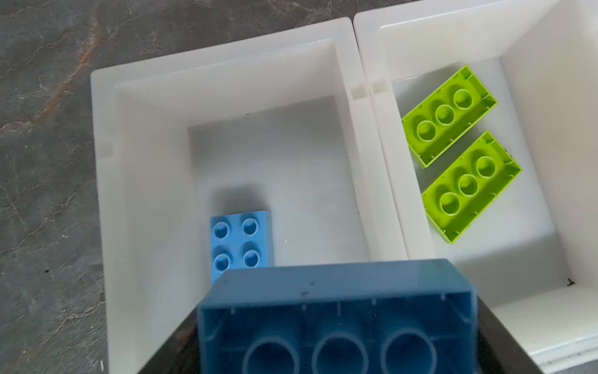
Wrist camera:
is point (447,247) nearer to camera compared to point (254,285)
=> no
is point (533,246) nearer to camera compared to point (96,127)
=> no
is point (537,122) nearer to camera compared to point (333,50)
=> no
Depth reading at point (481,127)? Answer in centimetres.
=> 21.0 cm
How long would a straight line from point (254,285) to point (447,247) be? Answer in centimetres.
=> 16.4 cm
